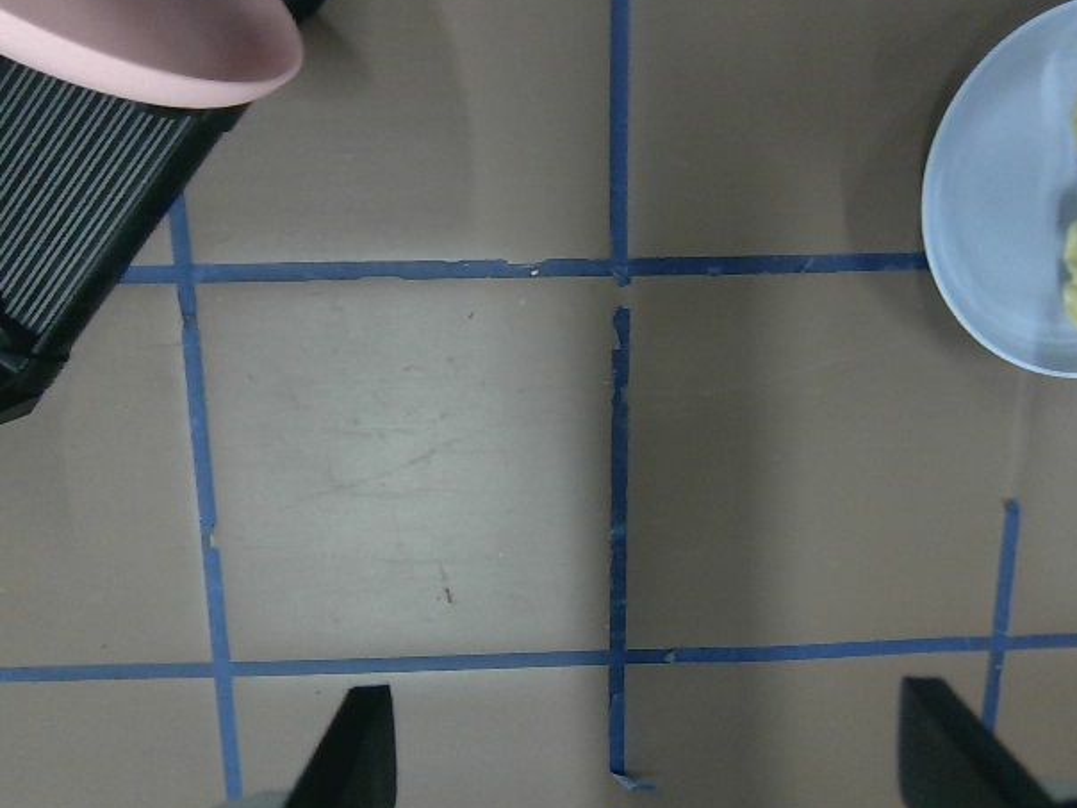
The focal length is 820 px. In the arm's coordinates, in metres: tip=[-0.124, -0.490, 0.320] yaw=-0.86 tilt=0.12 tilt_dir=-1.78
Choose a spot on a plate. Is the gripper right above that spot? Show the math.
Plate: at (1001, 177)
Where the gripper would land: (556, 392)
Offset right in the picture ~ 0.256 m
Offset up in the picture ~ 0.119 m
Picture right, in the arm's axes = (cos(yaw), sin(yaw)) = (cos(-0.86), sin(-0.86)) = (0.652, -0.758)
Picture up, in the arm's axes = (-sin(yaw), cos(yaw)) = (0.758, 0.652)
Move = offset right * picture right + offset up * picture up = 0.256 * (0.652, -0.758) + 0.119 * (0.758, 0.652) = (0.257, -0.116) m
Goal = tip + move = (-0.124, -0.490) + (0.257, -0.116) = (0.133, -0.606) m
Length of the move = sqrt(0.257**2 + (-0.116)**2) = 0.282 m
Lined up (within 0.02 m)? 0.282 >= 0.02, so no
